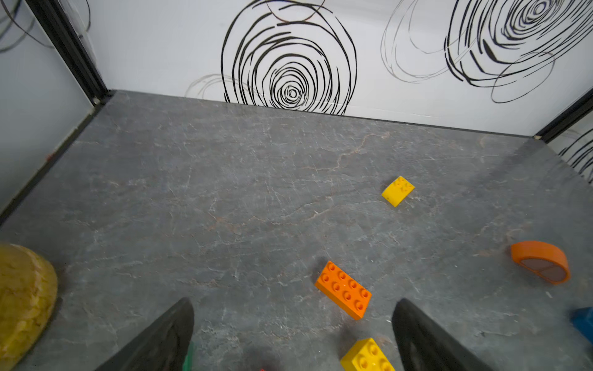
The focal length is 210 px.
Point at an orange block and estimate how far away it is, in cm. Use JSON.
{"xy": [336, 283], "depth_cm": 25.5}
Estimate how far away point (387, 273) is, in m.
0.296
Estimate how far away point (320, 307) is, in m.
0.257
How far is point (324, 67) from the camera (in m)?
0.470
